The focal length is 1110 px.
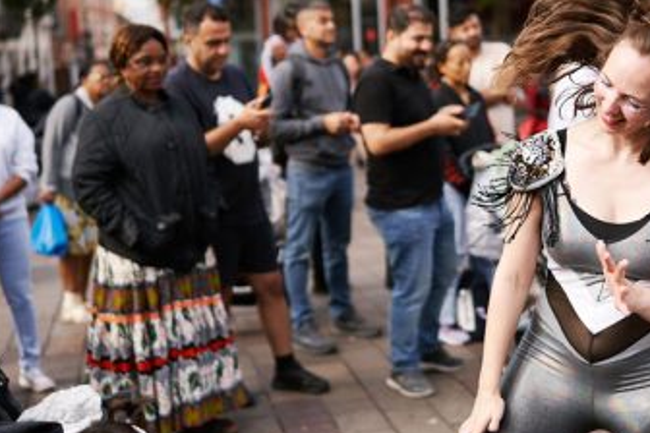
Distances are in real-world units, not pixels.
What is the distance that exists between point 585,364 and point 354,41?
2943 cm

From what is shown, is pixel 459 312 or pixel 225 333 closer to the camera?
pixel 225 333

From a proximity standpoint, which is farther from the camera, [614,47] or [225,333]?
[225,333]

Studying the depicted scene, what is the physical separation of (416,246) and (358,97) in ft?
2.72

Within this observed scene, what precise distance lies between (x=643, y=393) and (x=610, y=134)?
2.17 ft

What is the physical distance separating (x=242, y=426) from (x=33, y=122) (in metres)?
10.8

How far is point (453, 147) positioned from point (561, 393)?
3.98 metres

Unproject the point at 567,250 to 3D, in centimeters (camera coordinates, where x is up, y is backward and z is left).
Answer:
(-9, -278, -62)

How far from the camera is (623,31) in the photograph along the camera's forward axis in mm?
2922

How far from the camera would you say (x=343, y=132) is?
20.8 ft

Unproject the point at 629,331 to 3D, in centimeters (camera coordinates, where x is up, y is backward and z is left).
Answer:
(-29, -274, -76)

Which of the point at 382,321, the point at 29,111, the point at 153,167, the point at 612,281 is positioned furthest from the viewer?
the point at 29,111

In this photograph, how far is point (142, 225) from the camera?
468 cm

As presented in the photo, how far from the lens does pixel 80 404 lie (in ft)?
11.2

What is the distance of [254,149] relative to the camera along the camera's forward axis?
5.85 meters

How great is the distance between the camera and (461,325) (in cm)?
662

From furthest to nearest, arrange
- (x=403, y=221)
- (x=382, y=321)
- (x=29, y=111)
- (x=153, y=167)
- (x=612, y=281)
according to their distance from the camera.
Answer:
(x=29, y=111), (x=382, y=321), (x=403, y=221), (x=153, y=167), (x=612, y=281)

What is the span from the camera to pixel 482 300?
6653 mm

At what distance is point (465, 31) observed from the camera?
24.5 ft

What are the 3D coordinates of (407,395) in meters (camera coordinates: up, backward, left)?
(-0.93, -5.74, -0.43)

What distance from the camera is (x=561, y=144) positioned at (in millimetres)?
2876

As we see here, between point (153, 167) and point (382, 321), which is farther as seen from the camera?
point (382, 321)

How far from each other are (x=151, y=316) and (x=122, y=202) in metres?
0.50
